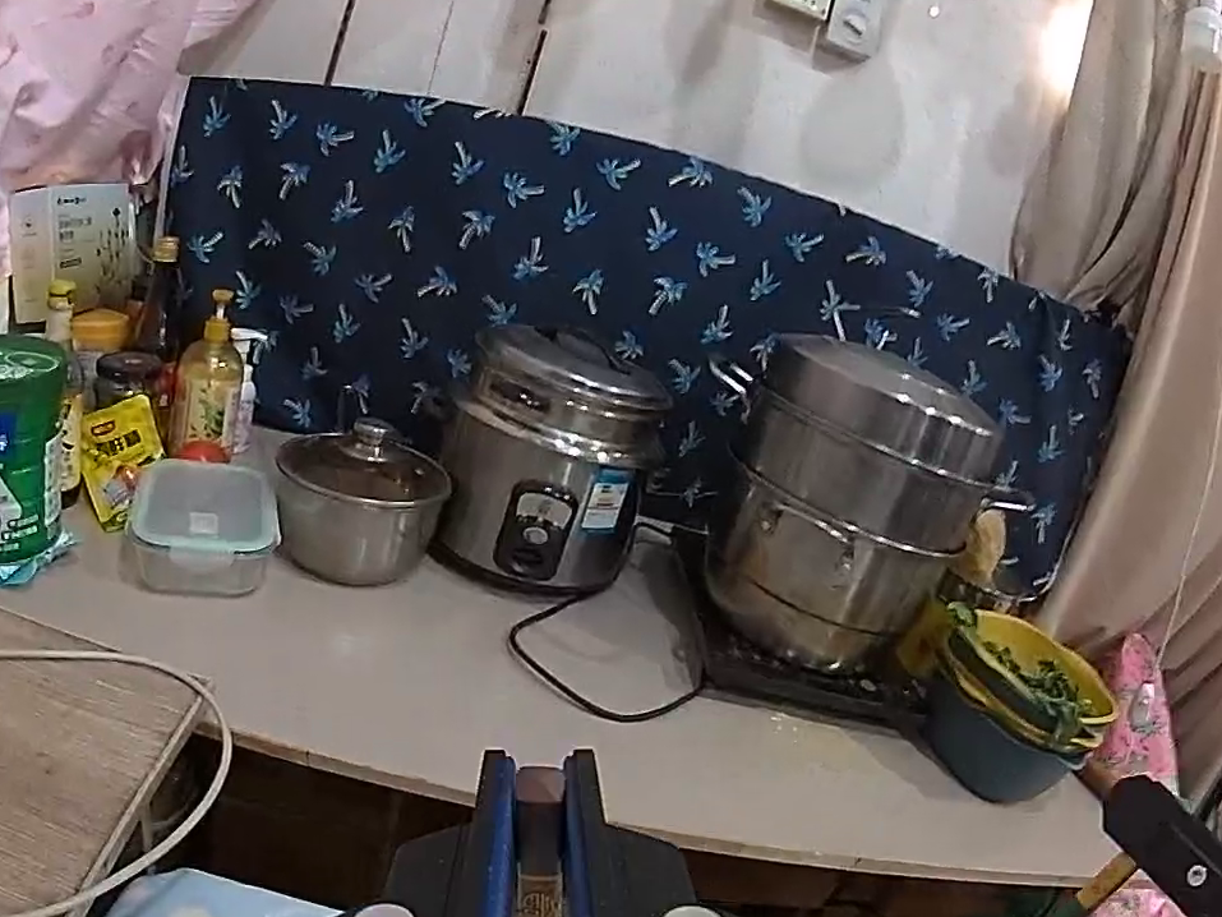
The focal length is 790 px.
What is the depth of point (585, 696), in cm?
74.9
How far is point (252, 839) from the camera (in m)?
0.78
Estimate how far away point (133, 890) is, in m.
0.45
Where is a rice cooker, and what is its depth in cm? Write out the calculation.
Location: (553, 450)
Endpoints: (450, 424), (641, 495)
Size in pixels = sqrt((641 - 450)^2 + (495 - 424)^2) = 204 px
Actual size ≈ 22.6 cm
Distance = focal length * actual size / size in pixels = 790 * 22.6 / 204 = 87.5 cm
